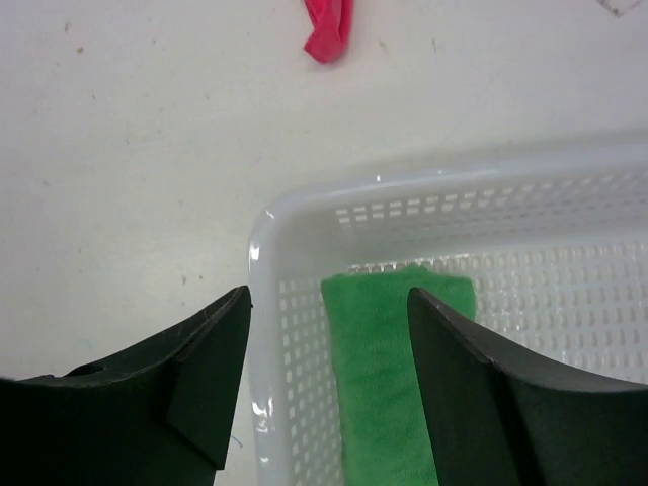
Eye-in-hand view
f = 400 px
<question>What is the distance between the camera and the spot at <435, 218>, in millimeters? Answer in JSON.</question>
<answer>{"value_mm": 252}</answer>
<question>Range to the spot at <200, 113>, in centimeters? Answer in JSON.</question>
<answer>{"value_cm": 34.0}</answer>
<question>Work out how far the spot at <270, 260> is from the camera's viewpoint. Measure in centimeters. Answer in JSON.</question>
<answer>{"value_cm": 22.1}</answer>
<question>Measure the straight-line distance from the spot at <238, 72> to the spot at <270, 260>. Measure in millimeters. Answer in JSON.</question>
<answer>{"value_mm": 201}</answer>
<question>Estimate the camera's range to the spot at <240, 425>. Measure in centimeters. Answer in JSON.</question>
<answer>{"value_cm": 32.1}</answer>
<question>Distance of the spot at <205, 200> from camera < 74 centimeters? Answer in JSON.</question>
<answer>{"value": true}</answer>
